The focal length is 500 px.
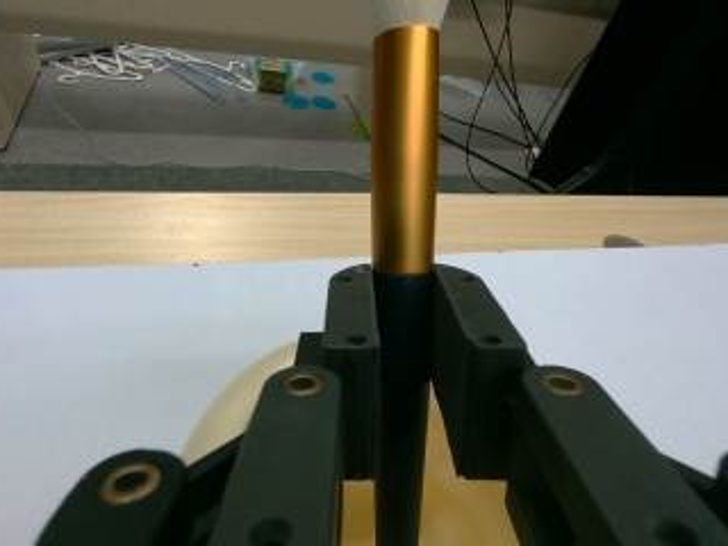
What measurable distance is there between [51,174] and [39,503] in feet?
4.820

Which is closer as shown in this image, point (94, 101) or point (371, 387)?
point (371, 387)

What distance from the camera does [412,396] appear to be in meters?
0.094

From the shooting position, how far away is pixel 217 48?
1.383 m

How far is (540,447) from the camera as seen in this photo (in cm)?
6.0

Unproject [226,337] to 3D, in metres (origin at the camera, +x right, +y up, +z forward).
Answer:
(-0.069, -0.033, 0.248)

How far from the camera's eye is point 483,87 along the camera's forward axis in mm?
2335

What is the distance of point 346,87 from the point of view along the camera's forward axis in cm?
212.2

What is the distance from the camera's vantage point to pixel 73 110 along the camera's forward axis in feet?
5.330

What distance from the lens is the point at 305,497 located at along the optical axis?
5.0 cm

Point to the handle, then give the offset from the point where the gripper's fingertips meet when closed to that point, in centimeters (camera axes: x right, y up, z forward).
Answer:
(403, 376), offset (-0.2, -1.2, -2.1)

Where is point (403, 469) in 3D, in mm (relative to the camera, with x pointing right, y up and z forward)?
(8, -38, 96)

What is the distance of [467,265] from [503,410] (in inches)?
10.37

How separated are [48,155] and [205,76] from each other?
2.551ft

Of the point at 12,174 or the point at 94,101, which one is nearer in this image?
the point at 12,174

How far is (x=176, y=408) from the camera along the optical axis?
0.710 feet

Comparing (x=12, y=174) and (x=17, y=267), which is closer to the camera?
(x=17, y=267)

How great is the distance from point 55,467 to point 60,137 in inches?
64.23
